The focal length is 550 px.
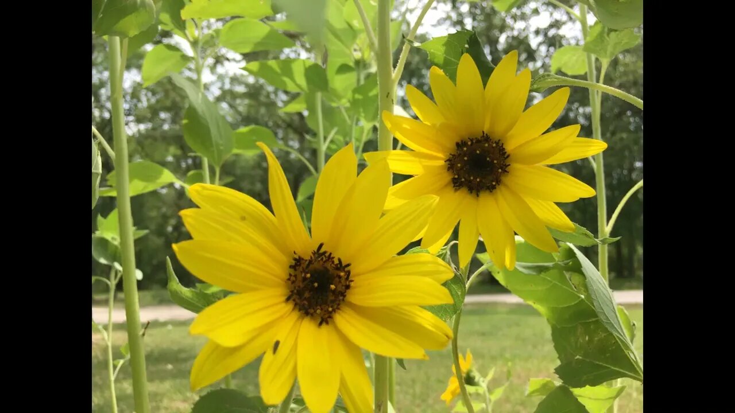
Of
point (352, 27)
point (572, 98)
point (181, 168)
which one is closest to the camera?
point (352, 27)

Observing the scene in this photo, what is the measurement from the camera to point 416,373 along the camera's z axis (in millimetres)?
1098

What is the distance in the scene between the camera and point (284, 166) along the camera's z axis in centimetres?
221

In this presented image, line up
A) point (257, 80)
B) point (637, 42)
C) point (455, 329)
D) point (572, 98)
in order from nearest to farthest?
point (455, 329) < point (637, 42) < point (572, 98) < point (257, 80)

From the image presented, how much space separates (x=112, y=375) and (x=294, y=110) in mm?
222

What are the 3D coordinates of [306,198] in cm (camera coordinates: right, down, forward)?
(-5, -1, 43)

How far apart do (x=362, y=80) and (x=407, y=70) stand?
161 centimetres

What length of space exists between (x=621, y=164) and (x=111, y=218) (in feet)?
7.00

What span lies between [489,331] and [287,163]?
3.76 feet

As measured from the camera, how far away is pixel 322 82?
317 millimetres

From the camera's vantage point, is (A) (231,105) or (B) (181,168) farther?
(A) (231,105)

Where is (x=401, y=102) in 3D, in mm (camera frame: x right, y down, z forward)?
(70, -213, 1135)

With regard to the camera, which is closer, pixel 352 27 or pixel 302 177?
pixel 352 27

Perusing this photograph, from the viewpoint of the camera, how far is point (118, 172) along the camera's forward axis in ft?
0.68

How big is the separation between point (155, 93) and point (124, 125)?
8.20ft

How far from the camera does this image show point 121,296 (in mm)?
2311

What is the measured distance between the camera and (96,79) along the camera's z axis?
2.04 m

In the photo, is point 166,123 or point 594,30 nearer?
point 594,30

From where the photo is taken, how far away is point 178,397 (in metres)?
0.59

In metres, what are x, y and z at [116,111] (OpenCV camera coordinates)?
(-0.10, -0.04, 0.21)

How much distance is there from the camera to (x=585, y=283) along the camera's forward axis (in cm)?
23

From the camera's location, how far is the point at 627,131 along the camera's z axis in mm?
2070

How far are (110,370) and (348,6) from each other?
27cm
